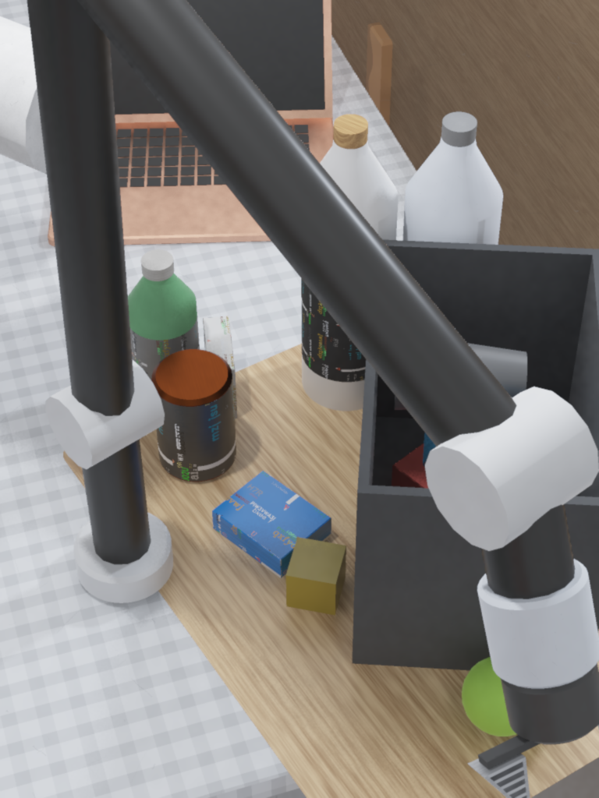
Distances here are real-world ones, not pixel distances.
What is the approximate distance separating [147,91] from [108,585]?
0.726m

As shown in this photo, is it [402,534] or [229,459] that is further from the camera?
[229,459]

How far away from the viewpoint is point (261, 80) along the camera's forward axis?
1882 millimetres

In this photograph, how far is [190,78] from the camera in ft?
2.982

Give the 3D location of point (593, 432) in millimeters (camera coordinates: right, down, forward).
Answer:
(245, 28, 1324)

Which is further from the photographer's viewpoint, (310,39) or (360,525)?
(310,39)

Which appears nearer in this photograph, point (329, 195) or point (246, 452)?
point (329, 195)

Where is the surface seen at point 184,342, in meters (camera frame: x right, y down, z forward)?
(-0.109, -0.053, 1.503)

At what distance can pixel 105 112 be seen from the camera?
1.049 meters

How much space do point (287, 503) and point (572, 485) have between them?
1.948 feet

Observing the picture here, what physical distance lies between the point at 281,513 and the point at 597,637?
55.3 centimetres

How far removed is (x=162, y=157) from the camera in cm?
184.1

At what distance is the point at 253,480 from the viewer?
146.8 centimetres

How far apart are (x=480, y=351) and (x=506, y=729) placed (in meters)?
0.313

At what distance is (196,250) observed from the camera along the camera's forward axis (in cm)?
174.2

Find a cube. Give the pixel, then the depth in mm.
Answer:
[316,576], 1366 mm

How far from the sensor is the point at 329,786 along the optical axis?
4.171 feet

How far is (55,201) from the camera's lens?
110.0 cm
